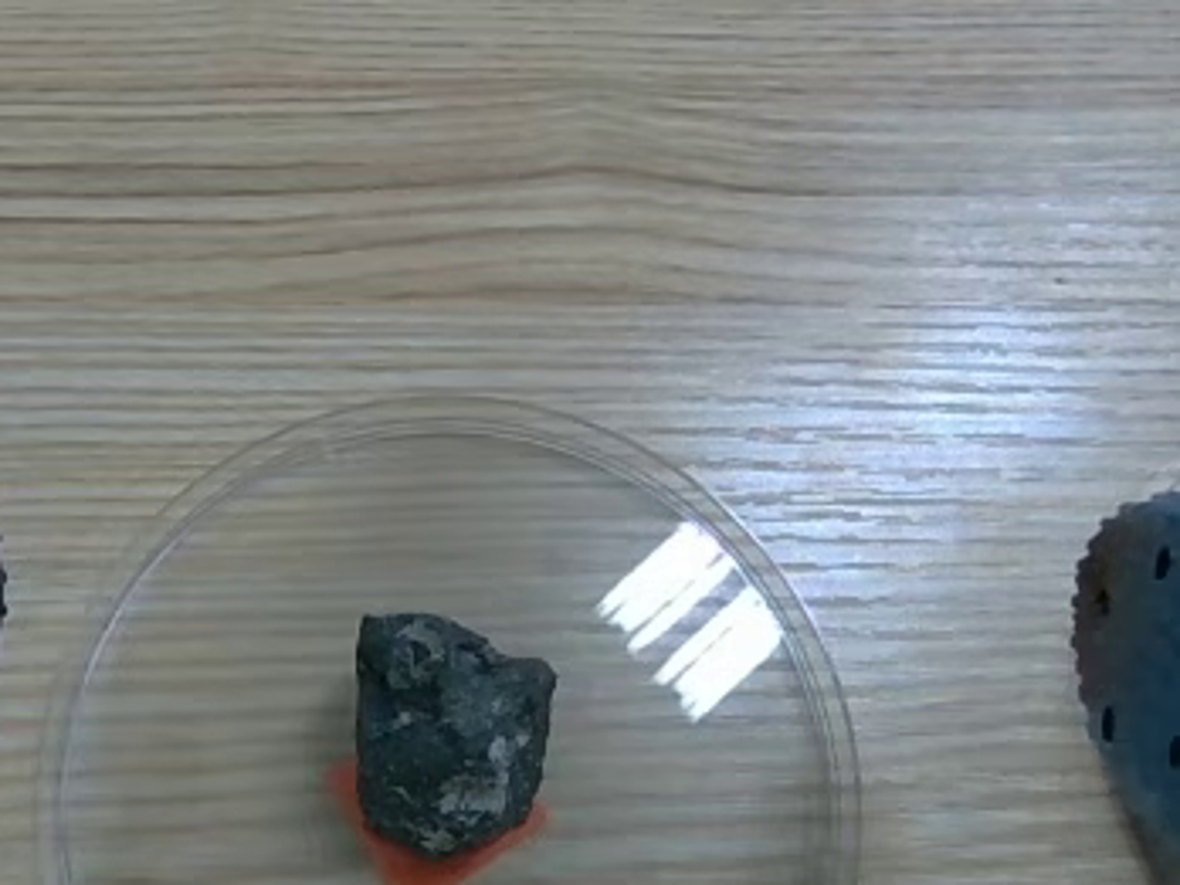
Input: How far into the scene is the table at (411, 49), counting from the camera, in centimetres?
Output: 19.5 centimetres.
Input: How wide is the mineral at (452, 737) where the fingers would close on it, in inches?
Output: 0.9 inches.
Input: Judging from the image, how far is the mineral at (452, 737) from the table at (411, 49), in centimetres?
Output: 10.6 centimetres.
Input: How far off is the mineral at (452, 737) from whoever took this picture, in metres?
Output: 0.145 metres.
